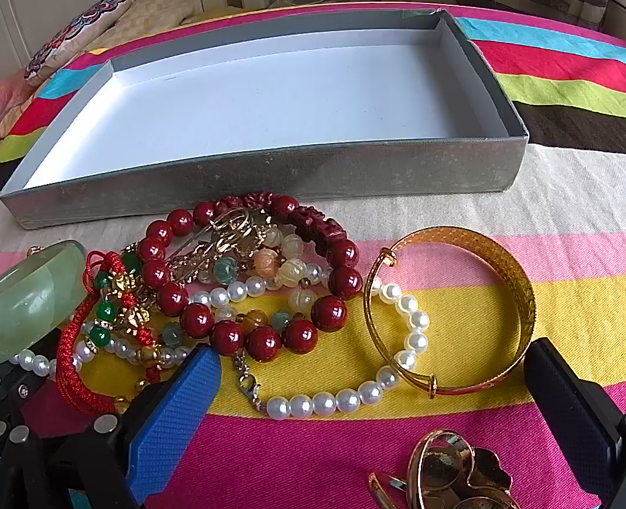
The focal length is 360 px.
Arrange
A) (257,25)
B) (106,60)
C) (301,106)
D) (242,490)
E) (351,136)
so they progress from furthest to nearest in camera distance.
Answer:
1. (106,60)
2. (257,25)
3. (301,106)
4. (351,136)
5. (242,490)

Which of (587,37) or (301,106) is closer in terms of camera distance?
(301,106)

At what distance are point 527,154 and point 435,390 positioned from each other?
0.130 metres

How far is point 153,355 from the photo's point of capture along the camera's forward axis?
0.113 meters

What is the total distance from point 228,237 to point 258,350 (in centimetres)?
4.7

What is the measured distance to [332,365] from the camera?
0.374ft

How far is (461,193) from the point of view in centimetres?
14.6

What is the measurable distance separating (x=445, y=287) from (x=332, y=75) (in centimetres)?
16.4

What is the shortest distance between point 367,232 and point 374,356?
0.051 m

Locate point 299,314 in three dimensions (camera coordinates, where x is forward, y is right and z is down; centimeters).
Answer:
(11.6, -0.5, 1.9)

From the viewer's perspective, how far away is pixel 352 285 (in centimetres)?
11.5

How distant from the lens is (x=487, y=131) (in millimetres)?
155

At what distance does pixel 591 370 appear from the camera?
0.093 meters

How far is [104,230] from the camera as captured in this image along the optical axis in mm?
168

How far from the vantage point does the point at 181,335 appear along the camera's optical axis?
117mm

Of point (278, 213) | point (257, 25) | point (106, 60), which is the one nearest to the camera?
point (278, 213)

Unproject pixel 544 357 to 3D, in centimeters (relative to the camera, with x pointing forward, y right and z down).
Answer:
(8.5, 6.5, 3.0)

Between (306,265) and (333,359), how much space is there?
3.3cm

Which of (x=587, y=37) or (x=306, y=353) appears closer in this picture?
(x=306, y=353)

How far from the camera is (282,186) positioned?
148 mm

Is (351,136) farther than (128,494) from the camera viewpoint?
Yes

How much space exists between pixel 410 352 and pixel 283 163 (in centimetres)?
8.3

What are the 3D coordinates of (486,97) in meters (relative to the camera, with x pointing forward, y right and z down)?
(0.155, 0.085, -0.080)
